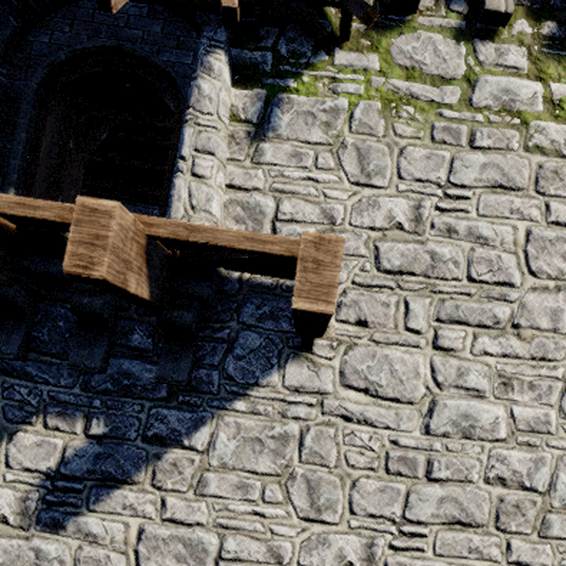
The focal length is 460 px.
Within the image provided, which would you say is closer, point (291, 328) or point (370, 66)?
point (291, 328)

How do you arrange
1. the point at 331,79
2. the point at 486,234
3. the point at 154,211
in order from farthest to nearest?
the point at 154,211, the point at 331,79, the point at 486,234

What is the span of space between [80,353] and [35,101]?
3806 millimetres

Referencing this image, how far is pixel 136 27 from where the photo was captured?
22.3ft

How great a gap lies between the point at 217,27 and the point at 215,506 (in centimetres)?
510

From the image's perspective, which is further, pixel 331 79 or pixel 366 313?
pixel 331 79

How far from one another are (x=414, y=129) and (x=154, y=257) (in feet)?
10.3

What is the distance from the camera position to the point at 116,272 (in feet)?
10.8

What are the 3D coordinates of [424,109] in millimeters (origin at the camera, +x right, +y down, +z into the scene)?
(1565, -1849, 5240)

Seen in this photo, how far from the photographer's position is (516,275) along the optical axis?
189 inches

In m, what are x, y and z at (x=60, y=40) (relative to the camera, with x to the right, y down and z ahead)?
(-2.93, -3.15, 6.80)

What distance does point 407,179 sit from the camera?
5079mm

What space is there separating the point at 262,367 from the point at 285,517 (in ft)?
5.08

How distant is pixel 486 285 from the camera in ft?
15.7

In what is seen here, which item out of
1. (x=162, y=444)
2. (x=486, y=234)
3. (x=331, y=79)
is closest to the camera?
(x=162, y=444)

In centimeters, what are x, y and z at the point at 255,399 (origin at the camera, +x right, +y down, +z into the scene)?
(-28, 122, 465)

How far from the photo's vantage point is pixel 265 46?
5.47m

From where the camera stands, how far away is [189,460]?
4.54 m

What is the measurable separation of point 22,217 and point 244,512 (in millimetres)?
3313

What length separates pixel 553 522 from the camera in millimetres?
4234

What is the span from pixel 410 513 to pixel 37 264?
440 cm

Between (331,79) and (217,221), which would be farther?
(331,79)

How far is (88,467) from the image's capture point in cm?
458
